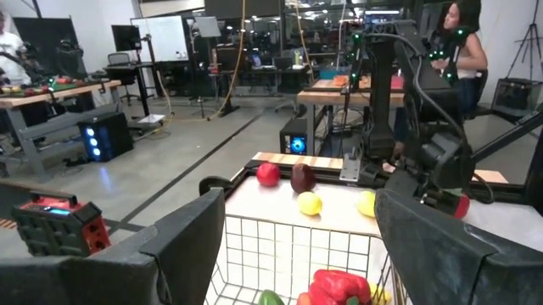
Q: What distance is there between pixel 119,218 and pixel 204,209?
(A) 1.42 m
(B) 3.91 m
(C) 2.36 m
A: (C)
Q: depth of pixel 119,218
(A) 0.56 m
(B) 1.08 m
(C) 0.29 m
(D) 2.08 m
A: (D)
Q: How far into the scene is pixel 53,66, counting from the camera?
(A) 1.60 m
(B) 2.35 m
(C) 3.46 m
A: (C)
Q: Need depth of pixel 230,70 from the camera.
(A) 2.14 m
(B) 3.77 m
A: (B)
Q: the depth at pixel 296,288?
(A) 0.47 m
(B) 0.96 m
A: (A)
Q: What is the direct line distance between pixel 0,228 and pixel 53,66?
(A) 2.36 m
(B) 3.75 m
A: (A)
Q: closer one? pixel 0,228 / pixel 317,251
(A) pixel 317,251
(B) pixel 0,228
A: (A)
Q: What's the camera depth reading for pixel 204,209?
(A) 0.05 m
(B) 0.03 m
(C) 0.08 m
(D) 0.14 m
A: (C)
